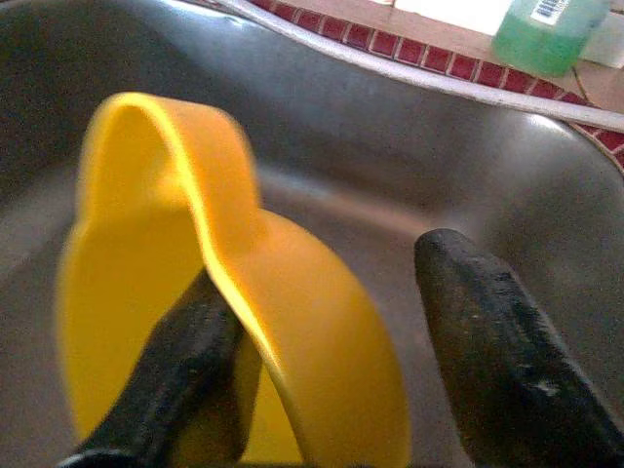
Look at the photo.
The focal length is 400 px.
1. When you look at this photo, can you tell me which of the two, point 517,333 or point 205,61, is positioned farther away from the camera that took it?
That would be point 205,61.
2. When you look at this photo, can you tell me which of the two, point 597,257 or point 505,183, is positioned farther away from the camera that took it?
That would be point 505,183.
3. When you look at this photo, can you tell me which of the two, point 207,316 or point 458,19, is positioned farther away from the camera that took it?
That would be point 458,19.
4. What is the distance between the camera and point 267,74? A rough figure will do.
The camera is 29cm from point 267,74.
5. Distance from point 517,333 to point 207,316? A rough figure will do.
The distance is about 5cm.
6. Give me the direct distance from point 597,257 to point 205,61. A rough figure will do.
29cm
